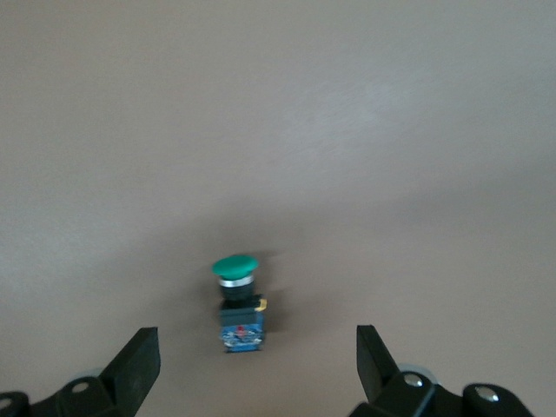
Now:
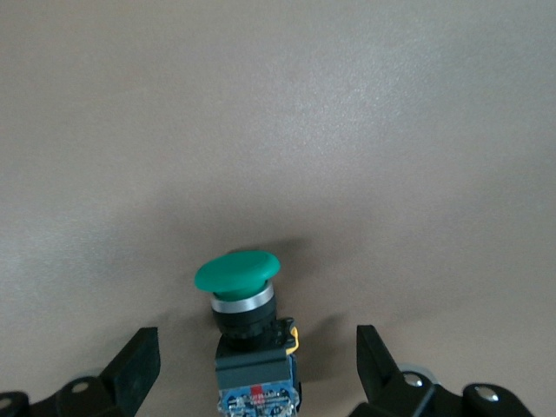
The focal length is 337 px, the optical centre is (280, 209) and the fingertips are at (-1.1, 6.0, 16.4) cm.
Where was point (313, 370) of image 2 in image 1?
[273, 324]
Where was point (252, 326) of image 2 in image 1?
[240, 293]
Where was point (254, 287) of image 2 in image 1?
[242, 273]
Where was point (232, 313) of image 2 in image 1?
[229, 287]
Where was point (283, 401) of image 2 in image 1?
[253, 334]
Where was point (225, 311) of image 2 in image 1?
[226, 285]
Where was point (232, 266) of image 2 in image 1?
[231, 262]
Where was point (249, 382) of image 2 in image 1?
[237, 324]
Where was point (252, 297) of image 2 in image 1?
[241, 278]
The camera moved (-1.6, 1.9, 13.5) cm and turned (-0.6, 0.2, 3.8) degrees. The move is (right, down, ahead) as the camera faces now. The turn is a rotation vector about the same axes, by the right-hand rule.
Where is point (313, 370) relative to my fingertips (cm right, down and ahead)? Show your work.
In image 1: (273, 324)
Lens distortion: small
With the camera's turn undone = (273, 324) rotated by (0.6, -0.2, -3.8) degrees = (279, 320)
Parallax in y = 320 - 370 = -50 px
Pixels from centre = 320 - 209 = 111 px
Depth = (focal length * move down - pixels from centre * move ahead) / parallax = (337 * 1.9 - 111 * 13.5) / (-50) = (640.3 - 1498.5) / (-50) = -858.2 / (-50) = 17.2 cm
Right of the camera = (x - centre x) * depth / focal length = (313 - 280) * 17.2 / 337 = 1.7 cm
Down from the camera = (y - centre y) * depth / focal length = (370 - 209) * 17.2 / 337 = 8.2 cm
Offset = (right, down, depth) - fingertips = (1.7, 8.2, 17.2) - (-1.1, 6.0, 16.4) = (2.8, 2.2, 0.8) cm
Is that point where the fingertips would close? no
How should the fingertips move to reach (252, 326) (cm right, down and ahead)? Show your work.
In image 1: (240, 293)
Lens distortion: small
With the camera's turn undone = (240, 293) rotated by (0.6, -0.2, -3.8) degrees = (244, 292)
Parallax in y = 292 - 326 = -34 px
Pixels from centre = 292 - 209 = 83 px
Depth = (focal length * move down - pixels from centre * move ahead) / parallax = (337 * 1.9 - 83 * 13.5) / (-34) = (640.3 - 1120.5) / (-34) = -480.2 / (-34) = 14.1 cm
Right of the camera = (x - centre x) * depth / focal length = (252 - 280) * 14.1 / 337 = -1.2 cm
Down from the camera = (y - centre y) * depth / focal length = (326 - 209) * 14.1 / 337 = 4.9 cm
Offset = (right, down, depth) - fingertips = (-1.2, 4.9, 14.1) - (-1.1, 6.0, 16.4) = (-0.1, -1.1, -2.3) cm
Is that point where the fingertips would close? maybe
